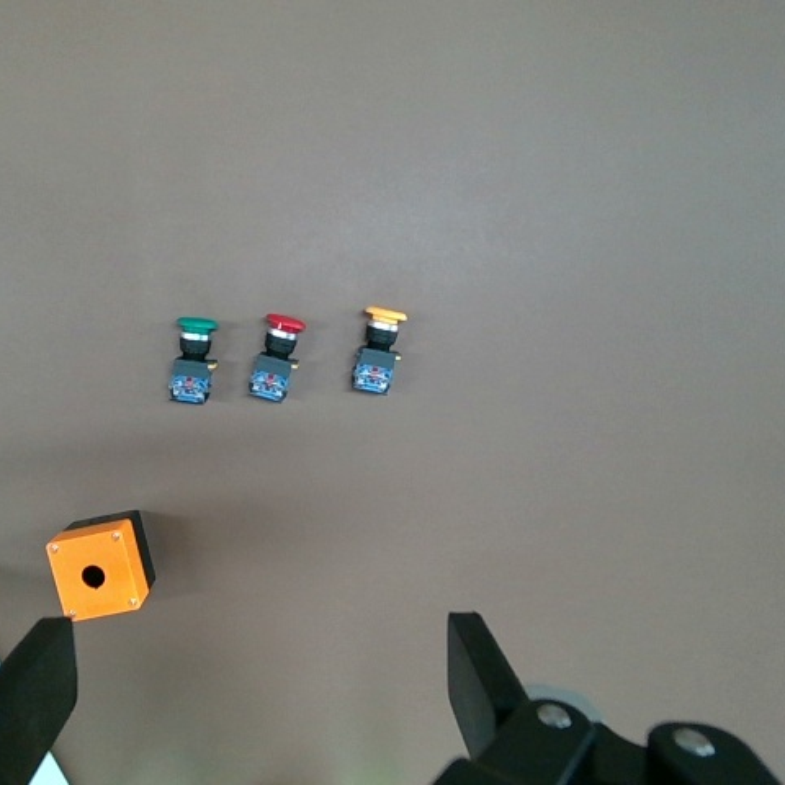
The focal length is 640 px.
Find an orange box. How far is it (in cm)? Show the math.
Pixel: (100, 563)
Edge pixels: (54, 578), (149, 554)
Size in the image = √((149 - 54)² + (578 - 554)²) = 98 px
Real size ≈ 8.9 cm
Distance from the camera = focal length · real size / size in the image = 640 · 8.9 / 98 = 58.1 cm
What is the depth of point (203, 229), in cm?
59.9
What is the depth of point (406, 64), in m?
0.577
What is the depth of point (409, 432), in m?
0.624
